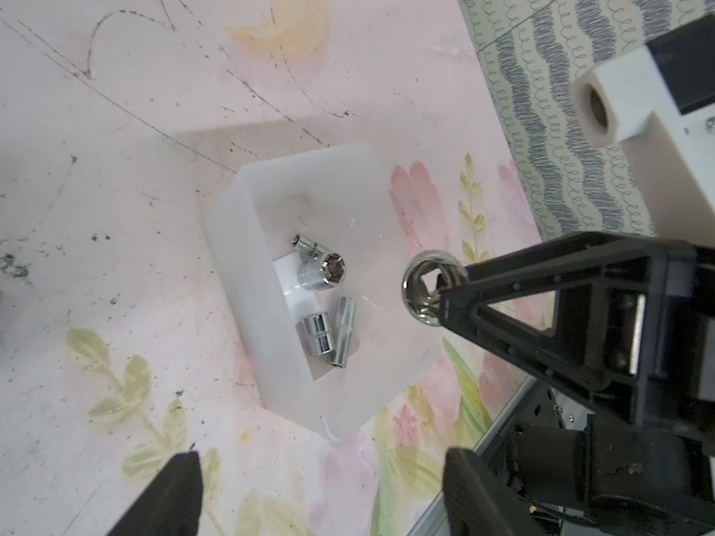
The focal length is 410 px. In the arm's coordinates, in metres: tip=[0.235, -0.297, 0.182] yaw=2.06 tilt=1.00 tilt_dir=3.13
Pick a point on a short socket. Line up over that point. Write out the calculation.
Short socket: pixel (315, 326)
Spot straight below the gripper: (136, 436)
Offset right in the picture ≈ 0.104 m
Offset up in the picture ≈ 0.063 m
Picture right, in the arm's axes = (cos(yaw), sin(yaw)) = (cos(2.06), sin(2.06)) = (-0.470, 0.883)
Picture up, in the arm's axes = (-sin(yaw), cos(yaw)) = (-0.883, -0.470)
Move = offset right × picture right + offset up × picture up = 0.104 × (-0.470, 0.883) + 0.063 × (-0.883, -0.470) = (-0.105, 0.062) m
Goal = tip + move = (0.235, -0.297) + (-0.105, 0.062) = (0.130, -0.235) m
Distance to move = √((-0.105)² + 0.062²) = 0.122 m
Lined up already (within 0.02 m)? 0.122 ≥ 0.02, so no
